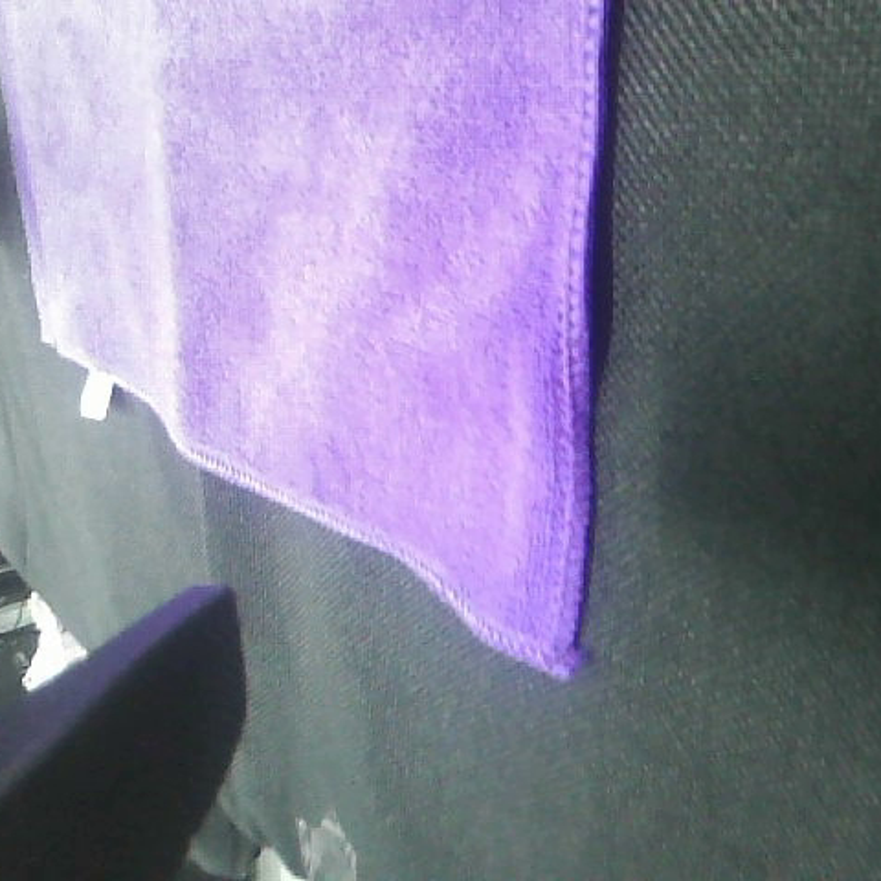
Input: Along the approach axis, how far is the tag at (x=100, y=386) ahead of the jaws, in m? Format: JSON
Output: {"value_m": 0.229}
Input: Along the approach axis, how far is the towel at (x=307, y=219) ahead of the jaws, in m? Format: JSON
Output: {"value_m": 0.105}
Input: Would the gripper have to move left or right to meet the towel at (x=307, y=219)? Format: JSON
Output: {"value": "left"}
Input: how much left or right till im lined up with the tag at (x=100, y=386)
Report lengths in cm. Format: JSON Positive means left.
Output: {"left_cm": 17.3}
